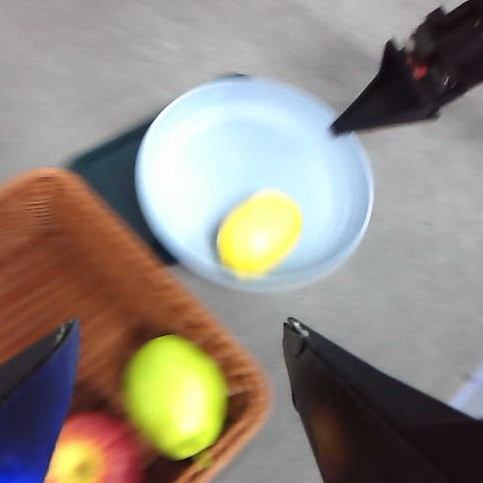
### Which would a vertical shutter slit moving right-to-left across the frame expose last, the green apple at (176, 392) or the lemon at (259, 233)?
the green apple

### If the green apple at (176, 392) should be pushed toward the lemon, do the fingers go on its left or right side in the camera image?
left

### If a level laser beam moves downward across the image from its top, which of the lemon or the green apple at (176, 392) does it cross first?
the lemon

